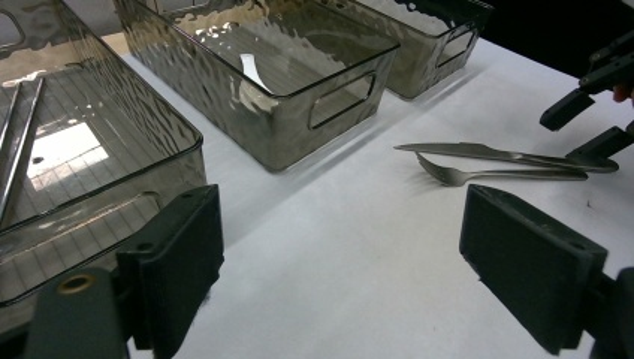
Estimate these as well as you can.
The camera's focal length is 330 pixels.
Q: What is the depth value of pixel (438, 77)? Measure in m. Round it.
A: ~0.39 m
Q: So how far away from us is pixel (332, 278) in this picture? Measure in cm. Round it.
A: ~22 cm
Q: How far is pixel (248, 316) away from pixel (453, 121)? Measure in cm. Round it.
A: ~29 cm
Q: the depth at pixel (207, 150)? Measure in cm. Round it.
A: ~28 cm
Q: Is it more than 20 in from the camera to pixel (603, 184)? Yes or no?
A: no
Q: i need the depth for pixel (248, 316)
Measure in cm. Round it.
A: ~19 cm
